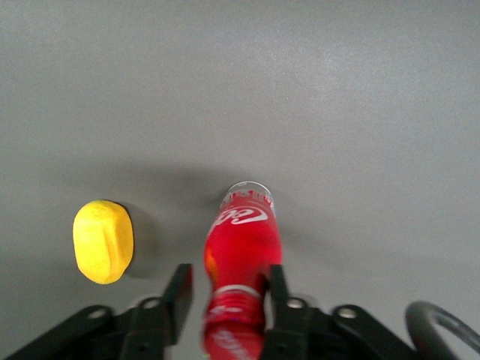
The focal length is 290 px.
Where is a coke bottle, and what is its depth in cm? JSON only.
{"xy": [241, 250], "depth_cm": 14.8}
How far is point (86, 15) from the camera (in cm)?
25.3
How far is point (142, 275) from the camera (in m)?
0.307
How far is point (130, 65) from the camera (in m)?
0.262
